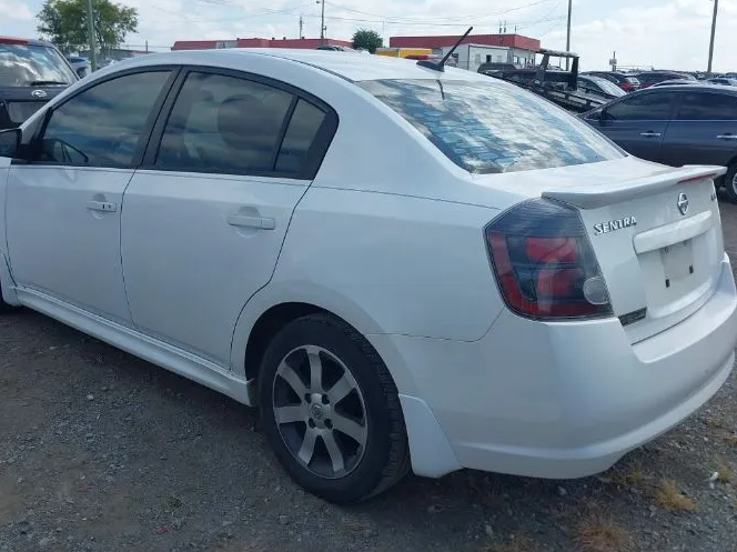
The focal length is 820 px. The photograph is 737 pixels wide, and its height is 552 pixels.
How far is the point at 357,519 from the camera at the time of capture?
305 centimetres

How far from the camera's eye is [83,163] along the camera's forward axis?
4057 millimetres

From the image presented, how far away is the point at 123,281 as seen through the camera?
3.76 meters

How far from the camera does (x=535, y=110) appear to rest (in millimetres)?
3742

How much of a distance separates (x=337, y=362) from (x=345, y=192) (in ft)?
2.01

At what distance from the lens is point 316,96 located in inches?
125

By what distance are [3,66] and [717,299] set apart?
7.52m

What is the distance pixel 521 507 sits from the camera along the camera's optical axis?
315cm

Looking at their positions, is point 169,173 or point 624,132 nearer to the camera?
point 169,173

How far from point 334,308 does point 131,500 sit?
1.12 m

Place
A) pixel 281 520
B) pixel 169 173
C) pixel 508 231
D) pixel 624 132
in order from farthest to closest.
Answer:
pixel 624 132 → pixel 169 173 → pixel 281 520 → pixel 508 231

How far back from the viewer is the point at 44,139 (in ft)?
14.4

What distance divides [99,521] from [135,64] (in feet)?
7.12

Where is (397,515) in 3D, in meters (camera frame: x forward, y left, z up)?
(3.08, -0.11, -0.89)

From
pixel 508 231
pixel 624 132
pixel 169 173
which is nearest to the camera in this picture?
pixel 508 231

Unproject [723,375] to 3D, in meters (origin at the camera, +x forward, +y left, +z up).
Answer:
(3.28, -1.40, -0.39)

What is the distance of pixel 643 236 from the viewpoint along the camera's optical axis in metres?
2.79

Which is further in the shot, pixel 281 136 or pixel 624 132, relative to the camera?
pixel 624 132

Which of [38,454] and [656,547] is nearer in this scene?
[656,547]

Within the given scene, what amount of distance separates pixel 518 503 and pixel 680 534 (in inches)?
22.8

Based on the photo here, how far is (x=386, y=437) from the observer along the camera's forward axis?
112 inches

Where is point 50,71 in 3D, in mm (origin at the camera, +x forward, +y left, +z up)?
(8680, 3423, 2198)

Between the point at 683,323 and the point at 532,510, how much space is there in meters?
0.89
